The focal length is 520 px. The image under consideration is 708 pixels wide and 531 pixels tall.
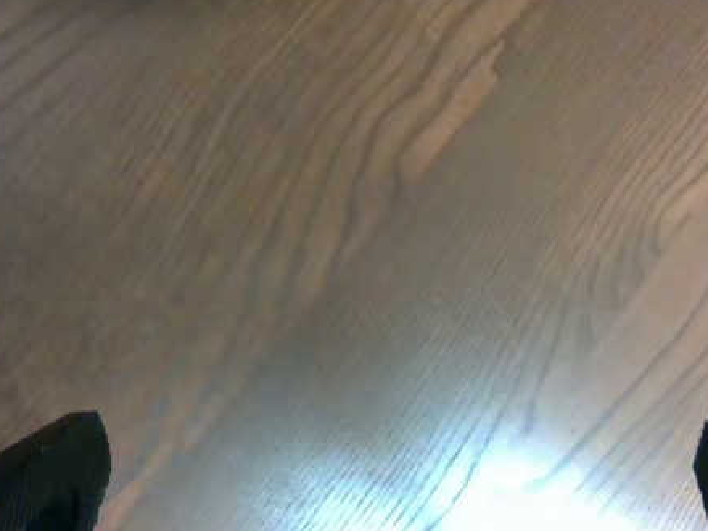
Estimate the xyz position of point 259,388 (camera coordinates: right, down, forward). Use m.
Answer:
(-0.059, 0.079, 0.344)

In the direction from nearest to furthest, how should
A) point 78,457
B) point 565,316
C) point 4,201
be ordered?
1. point 78,457
2. point 4,201
3. point 565,316

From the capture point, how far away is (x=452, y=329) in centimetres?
35.6

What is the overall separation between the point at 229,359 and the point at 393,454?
4.98 inches

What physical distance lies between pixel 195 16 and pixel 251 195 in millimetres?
115

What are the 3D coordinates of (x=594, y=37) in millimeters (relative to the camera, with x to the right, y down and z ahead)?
(176, -166, 363)

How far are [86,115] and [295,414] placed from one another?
0.737 feet

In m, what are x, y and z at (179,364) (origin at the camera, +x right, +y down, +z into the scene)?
(-0.108, 0.062, 0.339)

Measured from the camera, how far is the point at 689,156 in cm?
37.2

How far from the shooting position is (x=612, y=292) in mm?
368

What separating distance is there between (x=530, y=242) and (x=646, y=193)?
0.331 feet

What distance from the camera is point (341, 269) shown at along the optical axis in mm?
348

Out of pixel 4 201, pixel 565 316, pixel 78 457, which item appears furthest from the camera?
pixel 565 316

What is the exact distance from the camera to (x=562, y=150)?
1.187 ft

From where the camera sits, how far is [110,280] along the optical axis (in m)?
0.335

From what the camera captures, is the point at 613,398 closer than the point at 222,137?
No

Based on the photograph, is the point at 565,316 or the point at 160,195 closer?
the point at 160,195

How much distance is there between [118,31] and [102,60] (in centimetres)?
2.0

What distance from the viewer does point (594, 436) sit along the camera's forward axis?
1.210 ft

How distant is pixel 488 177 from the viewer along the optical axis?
0.357 m

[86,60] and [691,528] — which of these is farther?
[691,528]

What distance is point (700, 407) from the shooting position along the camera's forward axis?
0.377 meters

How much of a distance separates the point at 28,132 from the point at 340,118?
18.4 cm
